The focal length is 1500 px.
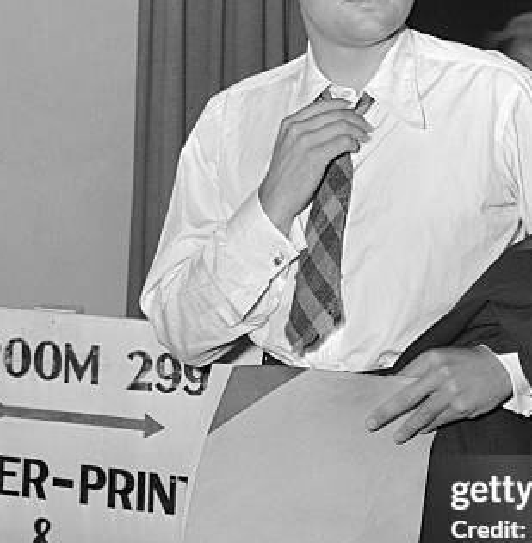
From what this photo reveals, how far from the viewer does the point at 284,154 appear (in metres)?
1.29

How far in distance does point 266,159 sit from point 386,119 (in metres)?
0.14

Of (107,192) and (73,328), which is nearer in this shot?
(73,328)

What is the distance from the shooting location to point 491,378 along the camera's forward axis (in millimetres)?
1210

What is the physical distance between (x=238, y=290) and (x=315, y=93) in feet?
0.69

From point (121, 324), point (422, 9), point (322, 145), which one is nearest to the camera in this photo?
point (322, 145)

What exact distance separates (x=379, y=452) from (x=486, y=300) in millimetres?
158

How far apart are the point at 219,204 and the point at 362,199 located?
178 mm

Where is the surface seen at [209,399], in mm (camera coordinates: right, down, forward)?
(-66, 149, 1761)

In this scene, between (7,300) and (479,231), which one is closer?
(479,231)

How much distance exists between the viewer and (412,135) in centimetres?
133

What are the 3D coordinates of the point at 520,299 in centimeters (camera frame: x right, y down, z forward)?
(20, 2, 120)

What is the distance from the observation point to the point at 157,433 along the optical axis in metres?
1.77

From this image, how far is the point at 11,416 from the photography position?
1818 millimetres

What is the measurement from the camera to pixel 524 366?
3.95 ft

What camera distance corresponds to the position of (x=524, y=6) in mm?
4985

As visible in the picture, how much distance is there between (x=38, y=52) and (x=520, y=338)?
3.66ft

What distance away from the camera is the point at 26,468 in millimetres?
1826

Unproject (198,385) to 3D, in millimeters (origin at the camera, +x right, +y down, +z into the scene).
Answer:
(-79, 133, 1763)

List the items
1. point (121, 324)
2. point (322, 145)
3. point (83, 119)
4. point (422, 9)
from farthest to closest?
point (422, 9), point (83, 119), point (121, 324), point (322, 145)

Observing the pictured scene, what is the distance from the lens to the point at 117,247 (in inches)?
85.6

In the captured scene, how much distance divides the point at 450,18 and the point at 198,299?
145 inches

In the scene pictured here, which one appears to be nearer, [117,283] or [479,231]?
[479,231]
